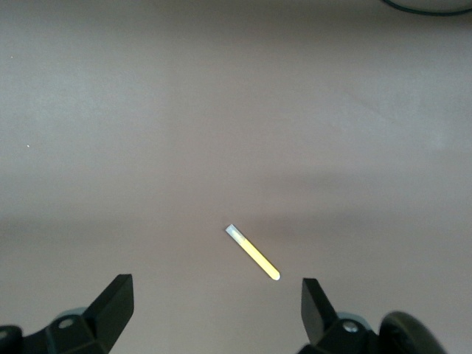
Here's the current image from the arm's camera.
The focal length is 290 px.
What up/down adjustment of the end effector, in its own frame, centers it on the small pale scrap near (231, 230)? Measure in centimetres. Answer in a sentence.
The gripper's vertical error to the small pale scrap near (231, 230), expressed in its own frame, is 7 centimetres down.

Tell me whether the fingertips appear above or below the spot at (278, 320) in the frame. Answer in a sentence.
In the frame, the fingertips are above the spot at (278, 320).

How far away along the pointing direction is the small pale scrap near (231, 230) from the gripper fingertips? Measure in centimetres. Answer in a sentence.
Projected onto the approach axis, the distance from the fingertips to the small pale scrap comes to 32 centimetres.

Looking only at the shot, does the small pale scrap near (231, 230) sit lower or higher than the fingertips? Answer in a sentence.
The small pale scrap near (231, 230) is higher in the shot.

